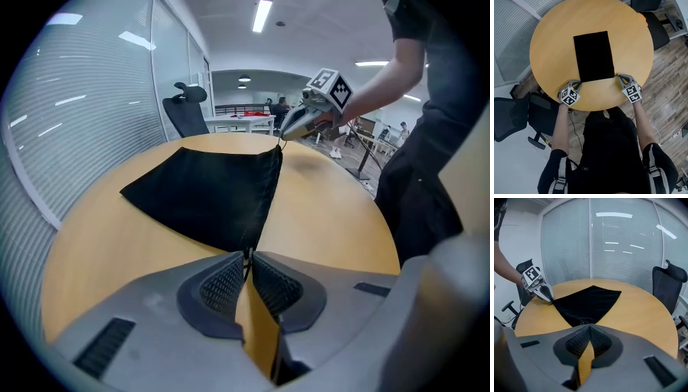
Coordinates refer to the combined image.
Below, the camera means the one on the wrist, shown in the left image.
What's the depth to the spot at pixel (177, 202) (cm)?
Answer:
18.2
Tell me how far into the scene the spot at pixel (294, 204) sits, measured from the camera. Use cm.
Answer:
18.0
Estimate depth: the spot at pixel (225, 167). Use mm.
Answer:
263
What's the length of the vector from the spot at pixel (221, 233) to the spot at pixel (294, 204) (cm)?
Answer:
12.0
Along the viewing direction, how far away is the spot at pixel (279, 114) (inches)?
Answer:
122.1
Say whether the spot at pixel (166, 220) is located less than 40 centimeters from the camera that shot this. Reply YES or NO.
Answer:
YES
